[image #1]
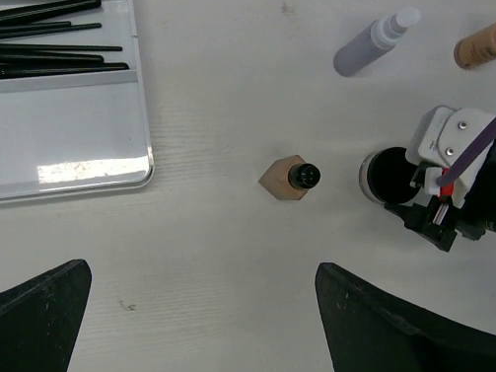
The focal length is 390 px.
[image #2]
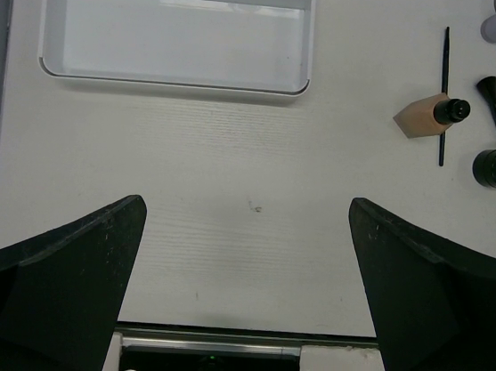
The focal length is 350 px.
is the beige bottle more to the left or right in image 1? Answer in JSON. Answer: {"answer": "right"}
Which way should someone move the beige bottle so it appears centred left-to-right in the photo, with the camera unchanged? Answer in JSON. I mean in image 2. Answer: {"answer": "left"}
